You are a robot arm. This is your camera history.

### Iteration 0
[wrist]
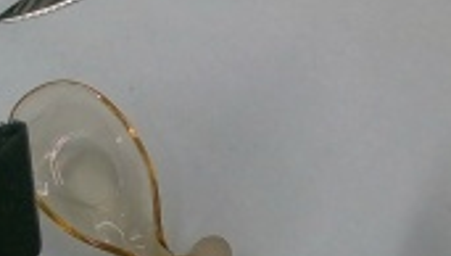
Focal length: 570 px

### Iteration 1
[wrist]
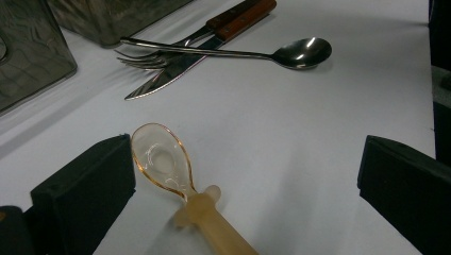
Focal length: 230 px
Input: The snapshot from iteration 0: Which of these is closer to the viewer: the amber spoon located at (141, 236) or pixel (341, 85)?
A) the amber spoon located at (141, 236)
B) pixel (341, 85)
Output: A
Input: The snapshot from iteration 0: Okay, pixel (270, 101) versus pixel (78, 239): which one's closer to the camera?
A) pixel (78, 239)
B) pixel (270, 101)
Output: A
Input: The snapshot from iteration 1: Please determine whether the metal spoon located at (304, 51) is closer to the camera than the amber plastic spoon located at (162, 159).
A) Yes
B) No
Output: B
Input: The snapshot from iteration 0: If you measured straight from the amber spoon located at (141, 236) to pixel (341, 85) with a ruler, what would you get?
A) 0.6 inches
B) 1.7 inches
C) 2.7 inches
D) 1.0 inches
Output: C
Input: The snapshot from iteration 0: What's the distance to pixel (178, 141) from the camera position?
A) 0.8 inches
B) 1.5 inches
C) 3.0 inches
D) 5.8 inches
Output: D
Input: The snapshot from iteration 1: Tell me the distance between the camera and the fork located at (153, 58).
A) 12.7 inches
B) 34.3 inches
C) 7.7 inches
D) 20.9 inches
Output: C
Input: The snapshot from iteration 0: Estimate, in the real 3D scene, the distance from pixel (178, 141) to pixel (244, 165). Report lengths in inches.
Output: 0.7 inches.
